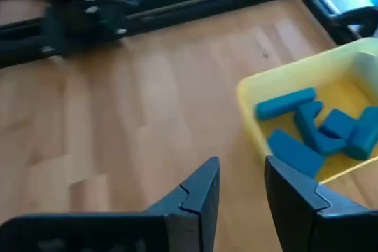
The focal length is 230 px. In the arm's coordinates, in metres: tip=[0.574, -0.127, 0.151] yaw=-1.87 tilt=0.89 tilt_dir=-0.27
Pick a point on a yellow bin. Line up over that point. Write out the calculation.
Yellow bin: pixel (346, 96)
Where the gripper would land: (237, 216)
Error right in the image ≈ 0.153 m
Error up in the image ≈ 0.155 m
Image right, in the arm's axes = (cos(yaw), sin(yaw)) = (cos(-1.87), sin(-1.87)) = (-0.295, -0.956)
Image up, in the arm's axes = (-sin(yaw), cos(yaw)) = (0.956, -0.295)
Move = error right · image right + error up · image up = 0.153 · (-0.295, -0.956) + 0.155 · (0.956, -0.295) = (0.103, -0.192) m
Target = tip + move = (0.574, -0.127) + (0.103, -0.192) = (0.677, -0.319) m
Distance to move = √(0.103² + (-0.192)²) = 0.218 m
Lined up already (within 0.02 m)? 0.218 ≥ 0.02, so no
